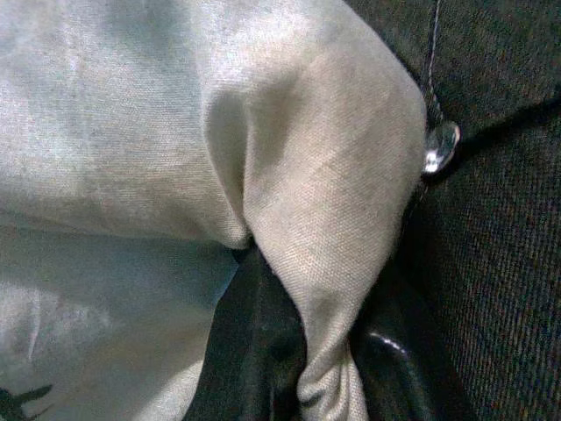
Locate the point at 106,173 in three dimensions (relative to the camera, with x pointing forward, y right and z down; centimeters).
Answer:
(6.8, -3.3, -0.7)

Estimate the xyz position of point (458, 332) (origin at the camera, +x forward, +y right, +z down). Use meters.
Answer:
(0.071, 0.035, 0.024)

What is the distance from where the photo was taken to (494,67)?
7.0 centimetres

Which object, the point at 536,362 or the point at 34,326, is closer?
the point at 536,362

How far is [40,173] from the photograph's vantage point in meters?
0.069

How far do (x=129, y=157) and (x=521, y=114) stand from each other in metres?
0.073

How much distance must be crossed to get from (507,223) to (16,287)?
0.370ft

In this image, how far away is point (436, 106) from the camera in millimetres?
76

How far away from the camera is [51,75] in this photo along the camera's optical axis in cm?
7.2

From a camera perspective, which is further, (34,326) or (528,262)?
(34,326)

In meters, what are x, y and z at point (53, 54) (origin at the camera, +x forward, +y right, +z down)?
(0.072, -0.046, -0.031)

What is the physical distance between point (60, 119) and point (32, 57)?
15mm

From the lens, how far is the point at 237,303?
0.063m

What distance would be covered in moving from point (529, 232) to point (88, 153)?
8.3cm

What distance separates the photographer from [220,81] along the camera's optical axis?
0.060 meters

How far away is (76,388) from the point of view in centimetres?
9.9

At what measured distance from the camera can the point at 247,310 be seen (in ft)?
0.202

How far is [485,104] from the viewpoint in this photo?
0.072 m

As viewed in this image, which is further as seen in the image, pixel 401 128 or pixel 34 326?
pixel 34 326

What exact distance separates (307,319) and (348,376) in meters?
0.012

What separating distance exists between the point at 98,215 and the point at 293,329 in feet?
0.144
